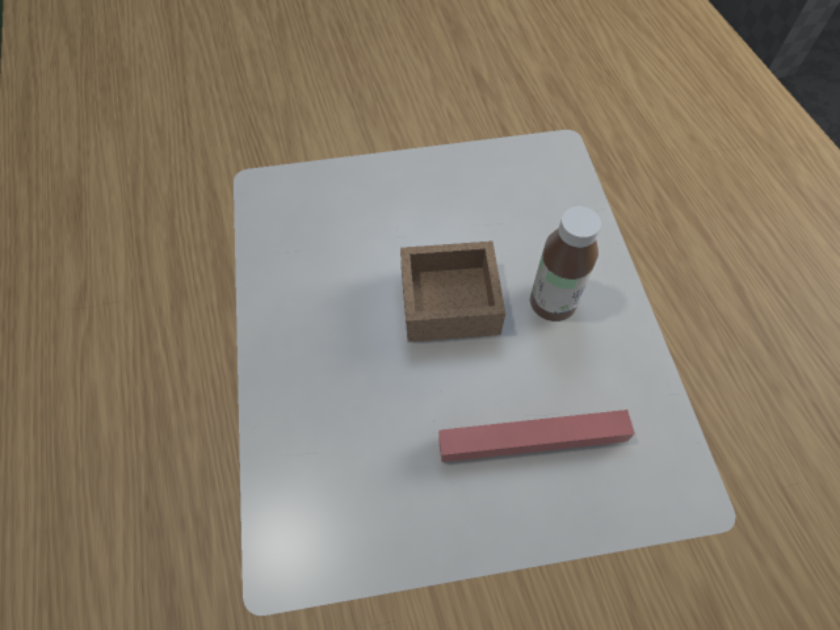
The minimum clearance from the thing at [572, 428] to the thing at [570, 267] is 97 mm.
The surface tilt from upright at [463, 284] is 90 deg.
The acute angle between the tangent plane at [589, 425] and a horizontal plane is 0 deg.
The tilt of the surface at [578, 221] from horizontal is 0 deg.
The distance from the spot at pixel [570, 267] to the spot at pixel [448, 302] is 122 mm.
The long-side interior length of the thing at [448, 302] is 69 mm.
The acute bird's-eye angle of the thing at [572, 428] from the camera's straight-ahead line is 84 deg.
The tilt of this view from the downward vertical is 30 deg.
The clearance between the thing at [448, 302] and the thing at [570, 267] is 32 mm.
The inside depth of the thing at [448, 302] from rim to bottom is 30 mm.
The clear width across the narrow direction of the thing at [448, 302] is 61 mm.
